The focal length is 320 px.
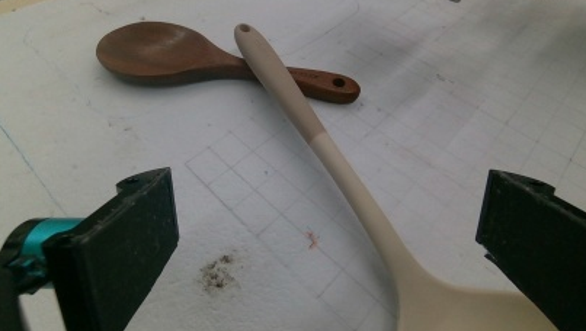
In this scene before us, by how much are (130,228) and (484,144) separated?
0.242 metres

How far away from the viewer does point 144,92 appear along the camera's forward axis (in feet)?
0.808

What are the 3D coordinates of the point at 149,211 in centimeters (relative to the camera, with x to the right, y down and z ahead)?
(-3.6, 1.1, 7.8)

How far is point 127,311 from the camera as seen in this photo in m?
0.068

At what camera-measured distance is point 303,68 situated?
9.79 inches

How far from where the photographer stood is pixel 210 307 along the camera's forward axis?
0.161m

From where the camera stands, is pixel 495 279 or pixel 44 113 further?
pixel 44 113

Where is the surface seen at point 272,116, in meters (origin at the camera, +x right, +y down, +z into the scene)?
(-0.015, -0.037, 0.237)

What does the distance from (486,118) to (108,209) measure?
0.875 ft

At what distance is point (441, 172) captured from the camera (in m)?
0.215

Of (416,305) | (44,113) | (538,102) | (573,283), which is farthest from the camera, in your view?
(538,102)

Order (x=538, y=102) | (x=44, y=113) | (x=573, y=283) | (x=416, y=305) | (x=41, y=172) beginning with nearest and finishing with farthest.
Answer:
1. (x=573, y=283)
2. (x=416, y=305)
3. (x=41, y=172)
4. (x=44, y=113)
5. (x=538, y=102)

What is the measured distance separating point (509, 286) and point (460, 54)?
213 millimetres

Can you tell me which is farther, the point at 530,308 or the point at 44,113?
the point at 44,113

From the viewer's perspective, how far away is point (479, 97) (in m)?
0.259

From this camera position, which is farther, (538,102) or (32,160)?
(538,102)

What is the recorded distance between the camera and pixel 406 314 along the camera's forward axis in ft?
0.508

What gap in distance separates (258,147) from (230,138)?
2.1cm

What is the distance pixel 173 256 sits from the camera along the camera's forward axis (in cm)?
17.5

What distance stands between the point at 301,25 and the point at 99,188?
228 millimetres

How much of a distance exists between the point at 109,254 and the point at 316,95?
0.668 feet

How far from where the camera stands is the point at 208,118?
234 mm

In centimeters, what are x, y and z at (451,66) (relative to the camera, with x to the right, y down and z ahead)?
(14.3, -9.0, 28.2)
